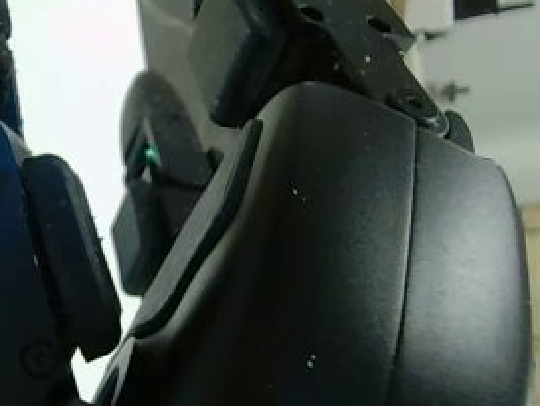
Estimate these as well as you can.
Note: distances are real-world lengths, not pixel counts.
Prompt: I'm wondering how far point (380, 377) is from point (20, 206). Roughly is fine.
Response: 2 in.

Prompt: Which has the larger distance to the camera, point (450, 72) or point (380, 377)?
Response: Point (450, 72).

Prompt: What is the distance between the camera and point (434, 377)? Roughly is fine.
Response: 3 in.

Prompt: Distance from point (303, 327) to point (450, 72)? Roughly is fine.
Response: 153 in.

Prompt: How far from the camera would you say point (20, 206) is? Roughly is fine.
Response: 3 in.

